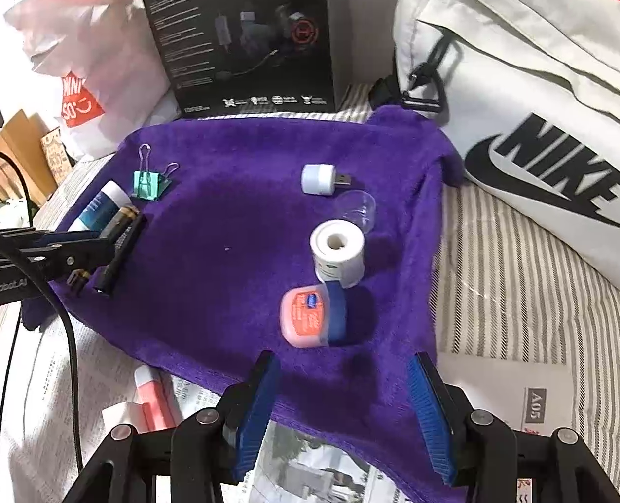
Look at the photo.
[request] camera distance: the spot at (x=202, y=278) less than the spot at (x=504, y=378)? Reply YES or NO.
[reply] NO
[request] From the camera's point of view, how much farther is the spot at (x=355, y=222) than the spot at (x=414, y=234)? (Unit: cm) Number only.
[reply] 3.7
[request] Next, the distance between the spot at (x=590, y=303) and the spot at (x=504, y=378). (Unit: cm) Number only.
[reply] 10.3
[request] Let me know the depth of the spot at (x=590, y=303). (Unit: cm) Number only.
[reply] 14.7
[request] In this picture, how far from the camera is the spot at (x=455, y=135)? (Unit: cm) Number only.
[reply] 19.1
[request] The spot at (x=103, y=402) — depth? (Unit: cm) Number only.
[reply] 16.2
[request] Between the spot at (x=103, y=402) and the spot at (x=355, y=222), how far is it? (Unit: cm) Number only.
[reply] 22.7
